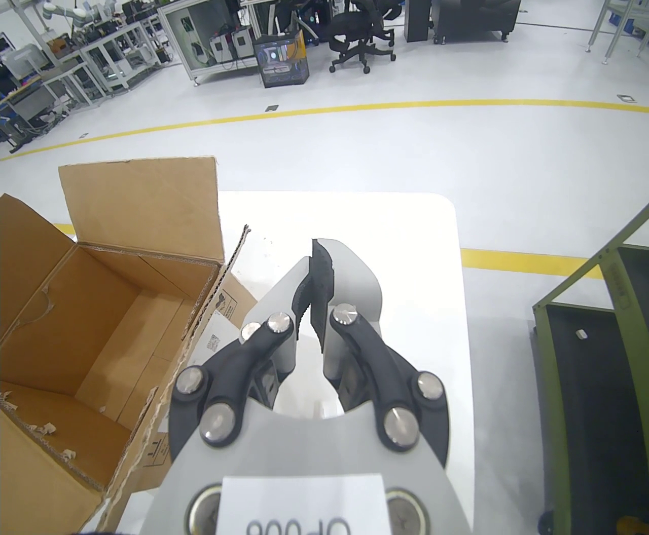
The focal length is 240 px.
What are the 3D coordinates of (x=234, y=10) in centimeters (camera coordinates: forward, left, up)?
(282.6, 96.6, 312.3)

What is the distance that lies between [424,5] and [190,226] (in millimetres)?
3702

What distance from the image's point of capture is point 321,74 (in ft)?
8.244

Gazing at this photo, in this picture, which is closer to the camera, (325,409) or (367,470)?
(367,470)

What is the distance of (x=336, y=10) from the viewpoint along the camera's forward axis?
2929 millimetres

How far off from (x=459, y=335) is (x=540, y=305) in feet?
2.330

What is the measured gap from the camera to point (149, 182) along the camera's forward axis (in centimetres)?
28.7

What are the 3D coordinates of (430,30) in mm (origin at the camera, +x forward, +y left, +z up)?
(2630, -1406, 2711)

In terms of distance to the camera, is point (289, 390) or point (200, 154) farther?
point (200, 154)

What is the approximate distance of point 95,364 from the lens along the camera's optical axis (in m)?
0.429

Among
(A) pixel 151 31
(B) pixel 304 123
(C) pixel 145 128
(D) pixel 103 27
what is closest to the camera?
(B) pixel 304 123

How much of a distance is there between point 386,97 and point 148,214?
2309mm

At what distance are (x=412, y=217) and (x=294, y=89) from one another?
102.09 inches

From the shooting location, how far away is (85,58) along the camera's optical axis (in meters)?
3.346

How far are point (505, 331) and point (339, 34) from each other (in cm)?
301.0

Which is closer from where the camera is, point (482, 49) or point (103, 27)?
point (482, 49)

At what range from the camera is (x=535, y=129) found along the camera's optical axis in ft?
4.741

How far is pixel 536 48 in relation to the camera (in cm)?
213.5

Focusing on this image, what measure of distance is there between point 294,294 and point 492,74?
292.8 centimetres

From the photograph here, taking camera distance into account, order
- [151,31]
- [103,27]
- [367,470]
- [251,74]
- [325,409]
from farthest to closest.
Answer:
[151,31]
[103,27]
[251,74]
[325,409]
[367,470]

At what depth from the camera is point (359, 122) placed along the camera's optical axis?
184.7cm

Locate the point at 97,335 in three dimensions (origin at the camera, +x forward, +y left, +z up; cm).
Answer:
(43.4, 39.6, -14.1)

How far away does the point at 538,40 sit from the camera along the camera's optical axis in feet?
7.384
